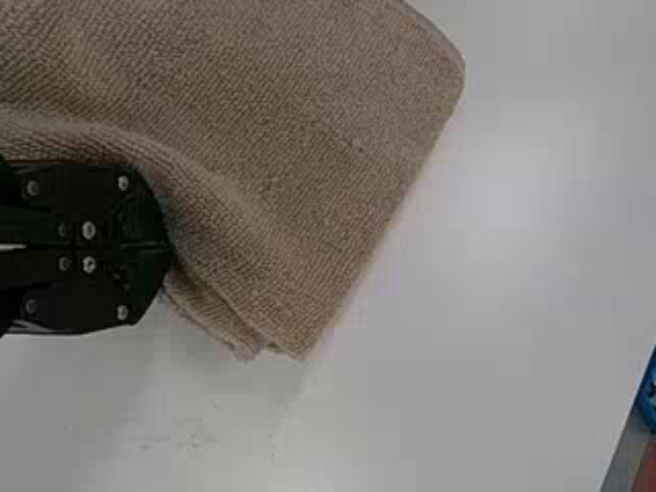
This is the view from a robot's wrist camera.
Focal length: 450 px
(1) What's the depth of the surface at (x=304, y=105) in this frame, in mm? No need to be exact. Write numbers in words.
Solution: two hundred nineteen millimetres
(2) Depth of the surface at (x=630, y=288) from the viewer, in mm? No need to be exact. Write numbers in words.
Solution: three hundred fifty millimetres
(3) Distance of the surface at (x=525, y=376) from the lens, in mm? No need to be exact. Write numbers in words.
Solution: three hundred two millimetres
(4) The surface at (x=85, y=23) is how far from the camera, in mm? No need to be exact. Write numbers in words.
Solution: one hundred seventy-four millimetres
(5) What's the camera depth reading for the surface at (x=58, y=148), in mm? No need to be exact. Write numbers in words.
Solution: one hundred sixty-one millimetres
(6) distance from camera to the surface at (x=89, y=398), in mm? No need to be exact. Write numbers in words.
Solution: one hundred ninety-two millimetres
